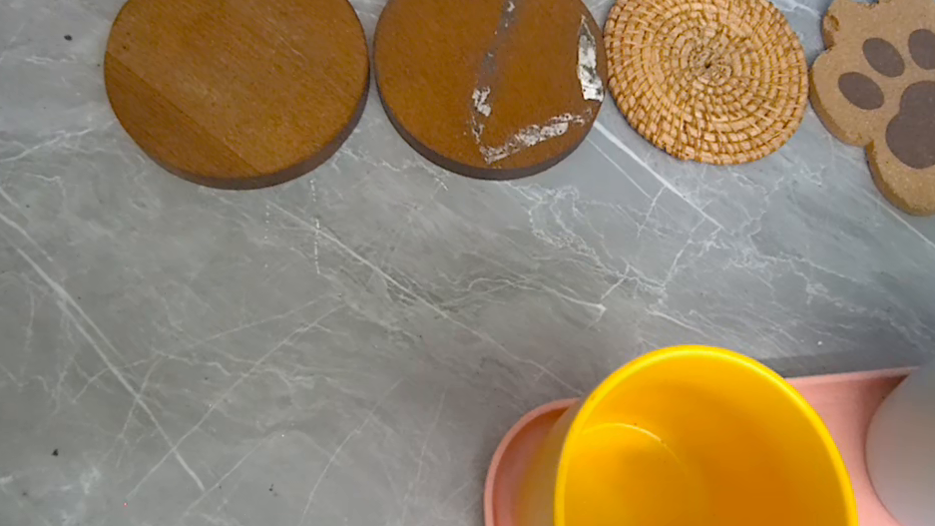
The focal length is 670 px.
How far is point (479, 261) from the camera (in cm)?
29.2
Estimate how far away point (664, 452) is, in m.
0.263
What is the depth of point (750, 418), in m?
0.205
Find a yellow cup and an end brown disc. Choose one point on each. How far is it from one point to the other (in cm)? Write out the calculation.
Yellow cup: at (684, 516), depth ≈ 25.7 cm
End brown disc: at (237, 42), depth ≈ 29.7 cm
Offset in the image plane ≈ 26.1 cm
Depth offset = 29.7 - 25.7 = 4.0 cm
Straight-line distance = √(offset in the image plane² + depth offset²) = √(26.1² + 4.0²) = 26.4 cm
